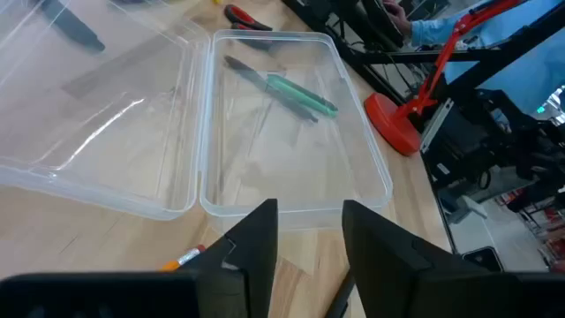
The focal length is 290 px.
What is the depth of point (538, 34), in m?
0.579
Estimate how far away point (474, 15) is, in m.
0.604
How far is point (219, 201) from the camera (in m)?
0.215
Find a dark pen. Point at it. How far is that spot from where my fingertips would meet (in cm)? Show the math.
Where the fingertips would meet: pixel (311, 212), depth ≈ 11.0 cm
Dark pen: pixel (248, 73), depth ≈ 34.7 cm
Forward = object depth - fingertip depth = 34.7 - 11.0 = 23.7 cm
Right of the fingertips ≈ -5.4 cm
Down from the fingertips ≈ -12.6 cm
Distance = √(forward² + right² + down²) = √(23.7² + (-5.4)² + (-12.6)²) = 27.4 cm
